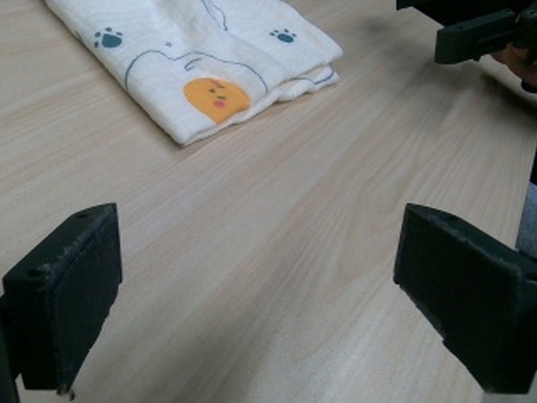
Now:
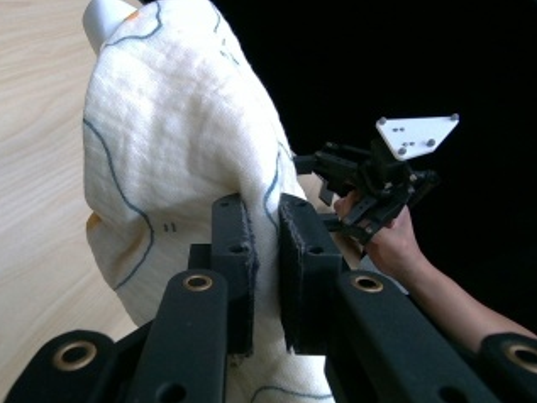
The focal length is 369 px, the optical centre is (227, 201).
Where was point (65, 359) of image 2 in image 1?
on the gripper
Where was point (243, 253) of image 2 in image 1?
on the gripper
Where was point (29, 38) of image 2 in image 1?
out of view
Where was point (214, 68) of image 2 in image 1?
out of view
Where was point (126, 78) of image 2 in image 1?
out of view
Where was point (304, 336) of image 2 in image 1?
on the gripper
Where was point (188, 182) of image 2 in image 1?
out of view
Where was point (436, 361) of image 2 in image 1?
on the gripper
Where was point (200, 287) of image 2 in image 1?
on the gripper
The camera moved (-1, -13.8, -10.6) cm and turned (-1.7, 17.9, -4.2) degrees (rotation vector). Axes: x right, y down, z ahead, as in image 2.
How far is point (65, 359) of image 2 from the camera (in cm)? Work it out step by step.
Same point in image 1: it moves with the camera, so can't triangulate
Depth ≈ 5.6 cm
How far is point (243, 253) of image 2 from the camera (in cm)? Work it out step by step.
Same point in image 1: it moves with the camera, so can't triangulate
Depth ≈ 7.9 cm
